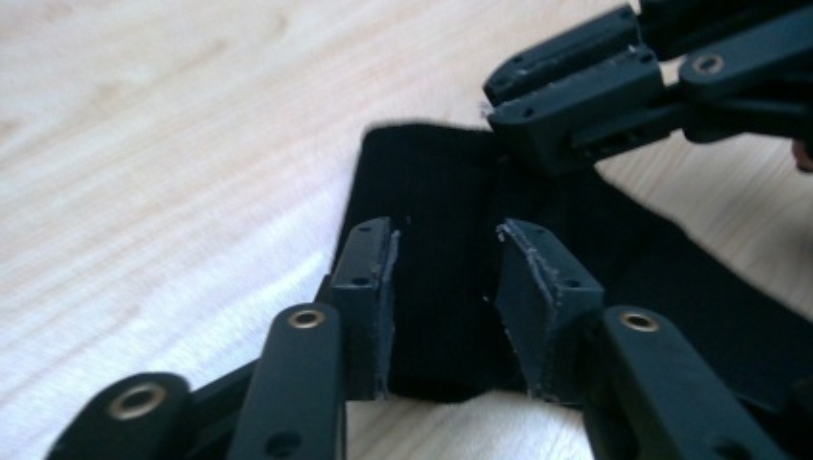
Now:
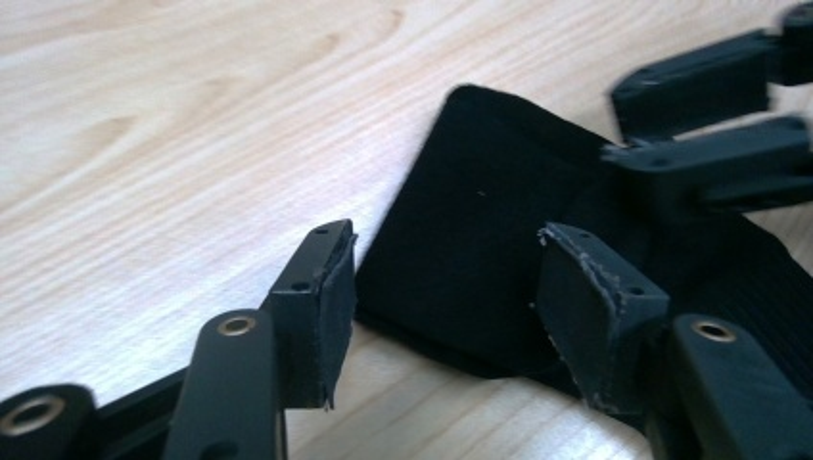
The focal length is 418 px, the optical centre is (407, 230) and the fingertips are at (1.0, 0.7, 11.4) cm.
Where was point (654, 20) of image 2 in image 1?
[523, 18]
